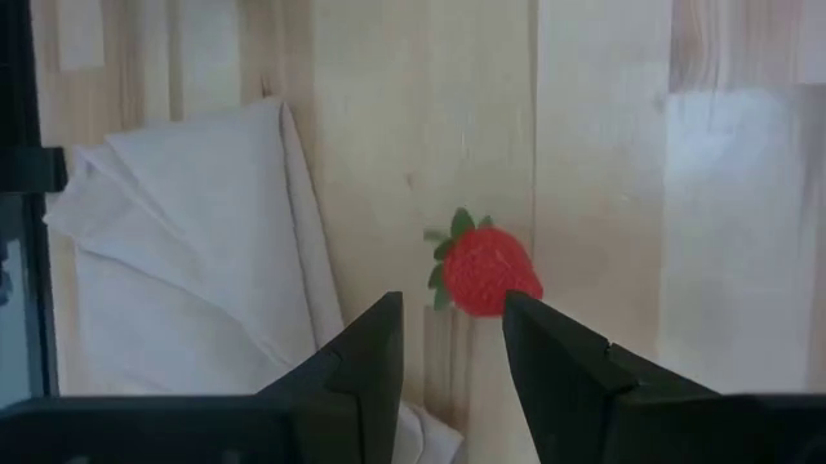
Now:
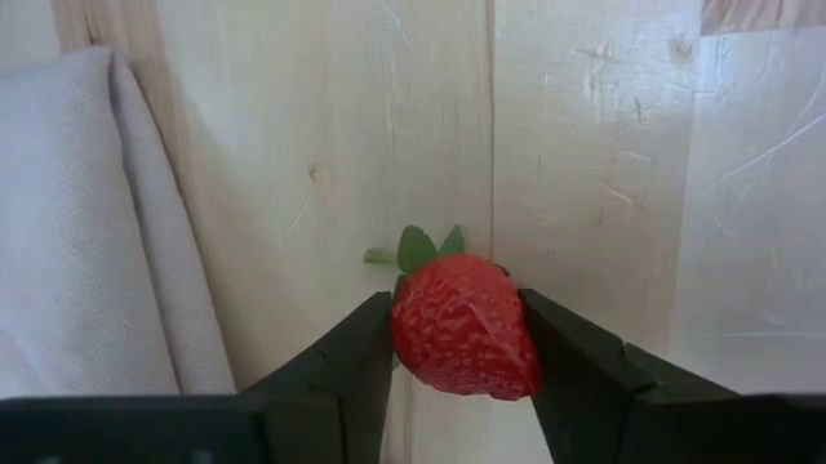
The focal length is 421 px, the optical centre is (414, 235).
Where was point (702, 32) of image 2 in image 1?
[670, 91]
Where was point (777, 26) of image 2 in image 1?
[716, 88]
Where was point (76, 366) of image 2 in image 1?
[249, 304]
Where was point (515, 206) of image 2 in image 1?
[550, 204]
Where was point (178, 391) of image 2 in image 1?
[310, 329]
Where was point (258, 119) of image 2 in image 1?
[375, 145]
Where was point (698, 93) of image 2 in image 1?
[670, 131]
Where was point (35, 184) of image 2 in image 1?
[232, 184]
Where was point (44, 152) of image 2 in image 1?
[239, 163]
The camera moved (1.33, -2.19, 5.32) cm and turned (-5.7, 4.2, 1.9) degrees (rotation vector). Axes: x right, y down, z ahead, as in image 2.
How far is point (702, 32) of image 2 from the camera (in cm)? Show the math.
Same point in image 1: (670, 91)
Lens distortion: small
Corrected for the turn = (670, 91) rotated by (5.7, -4.2, -1.9) degrees = (633, 41)
Shift in x = 633 - 702 = -69 px
Pixels from centre = 633 - 414 = 219 px
Depth = (focal length · move right - pixels from centre · move ahead) / shift = (421 · 1.33 - 219 · 5.32) / (-69) = (559.93 - 1165.08) / (-69) = -605.15 / (-69) = 8.8 cm
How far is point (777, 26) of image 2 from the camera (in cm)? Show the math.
Same point in image 1: (716, 88)
Lens distortion: small
Corrected for the turn = (716, 88) rotated by (5.7, -4.2, -1.9) degrees = (677, 38)
Shift in x = 677 - 777 = -100 px
Pixels from centre = 677 - 414 = 263 px
Depth = (focal length · move right - pixels from centre · move ahead) / shift = (421 · 1.33 - 263 · 5.32) / (-100) = (559.93 - 1399.16) / (-100) = -839.23 / (-100) = 8.4 cm
